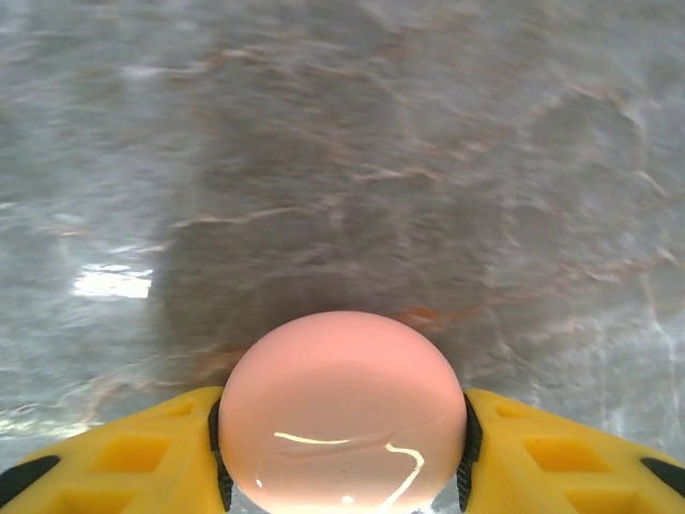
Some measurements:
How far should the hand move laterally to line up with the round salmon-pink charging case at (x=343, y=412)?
0.1 cm to the left
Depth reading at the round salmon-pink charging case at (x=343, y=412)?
7.3 cm
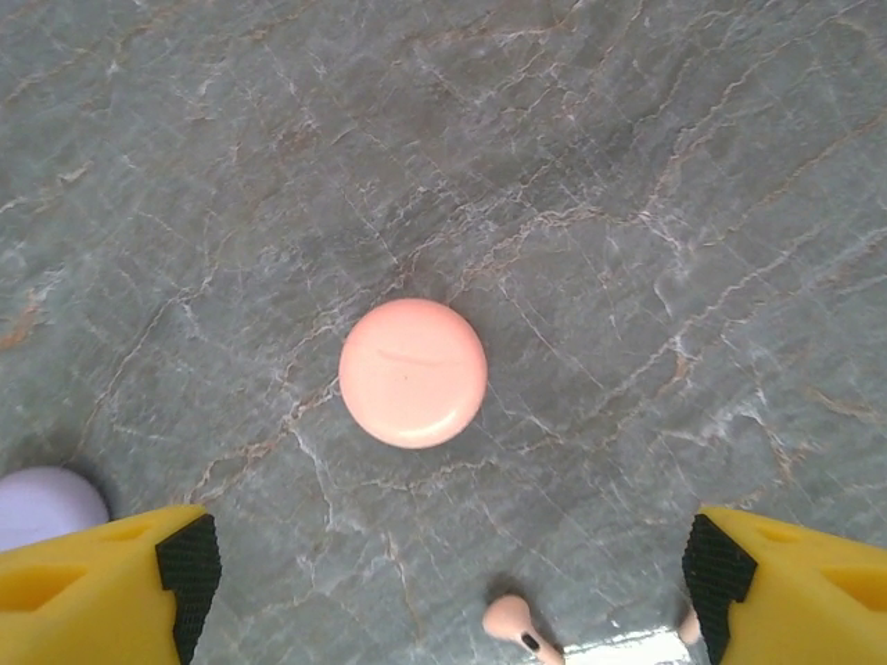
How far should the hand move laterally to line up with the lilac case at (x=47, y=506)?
14.2 cm to the left
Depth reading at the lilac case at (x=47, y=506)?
19.0 cm
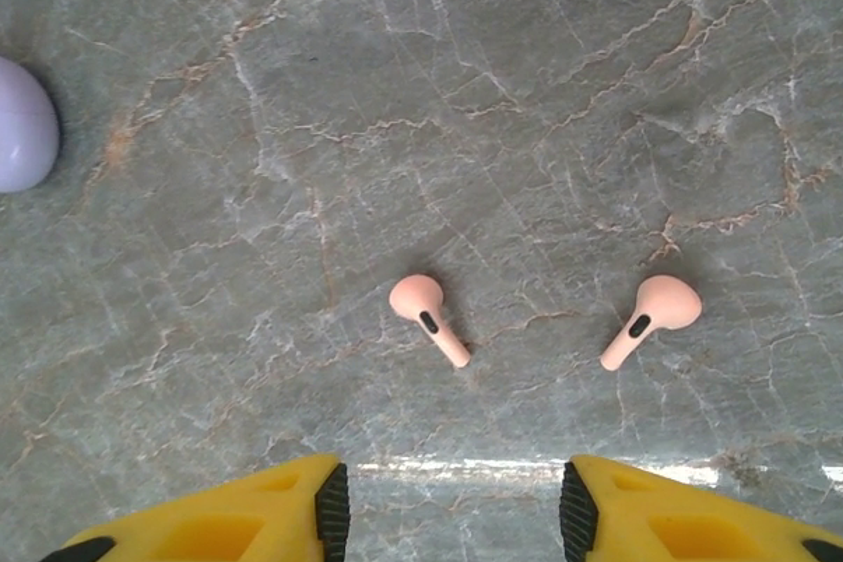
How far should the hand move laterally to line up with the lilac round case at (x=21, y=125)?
15.2 cm to the left
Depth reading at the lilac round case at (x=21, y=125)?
19.0 cm
